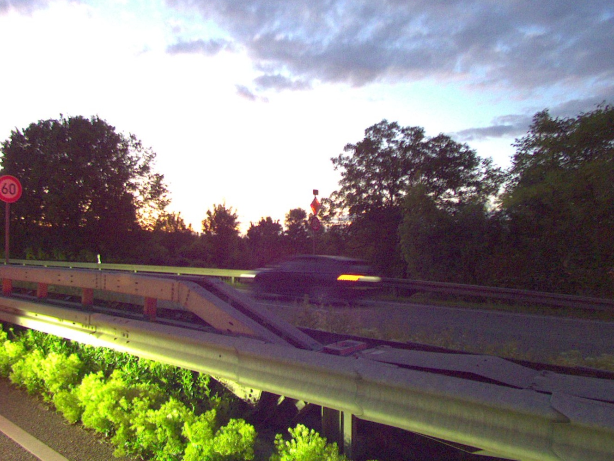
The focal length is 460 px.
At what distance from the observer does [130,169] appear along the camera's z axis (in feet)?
107

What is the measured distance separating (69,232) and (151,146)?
30.7ft

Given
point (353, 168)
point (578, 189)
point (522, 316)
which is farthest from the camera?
point (353, 168)

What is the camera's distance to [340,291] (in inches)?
524

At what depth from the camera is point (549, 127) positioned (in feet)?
52.2

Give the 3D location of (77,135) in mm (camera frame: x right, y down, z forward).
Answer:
(-16995, -6845, 32688)

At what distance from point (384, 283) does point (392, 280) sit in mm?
269

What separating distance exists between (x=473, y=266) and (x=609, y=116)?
21.2 feet

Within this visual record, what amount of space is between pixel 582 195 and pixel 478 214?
3.52 meters

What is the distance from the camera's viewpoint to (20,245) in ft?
134

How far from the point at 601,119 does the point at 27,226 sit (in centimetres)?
4354

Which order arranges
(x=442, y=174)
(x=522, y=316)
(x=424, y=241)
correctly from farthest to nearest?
(x=442, y=174) → (x=424, y=241) → (x=522, y=316)

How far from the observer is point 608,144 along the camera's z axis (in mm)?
15030

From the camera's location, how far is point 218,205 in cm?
4133

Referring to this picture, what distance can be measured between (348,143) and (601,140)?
74.1 feet

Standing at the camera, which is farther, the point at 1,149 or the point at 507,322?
the point at 1,149

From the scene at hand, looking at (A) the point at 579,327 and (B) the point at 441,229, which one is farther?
(B) the point at 441,229

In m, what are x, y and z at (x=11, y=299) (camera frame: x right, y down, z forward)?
(-4.35, 0.99, 6.37)

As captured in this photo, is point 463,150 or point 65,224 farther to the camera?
point 463,150

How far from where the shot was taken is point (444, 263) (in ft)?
62.0

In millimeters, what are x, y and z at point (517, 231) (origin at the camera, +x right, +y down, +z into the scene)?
(7853, 54, 18254)

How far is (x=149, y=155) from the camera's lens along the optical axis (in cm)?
3593

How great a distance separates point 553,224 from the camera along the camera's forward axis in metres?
18.4
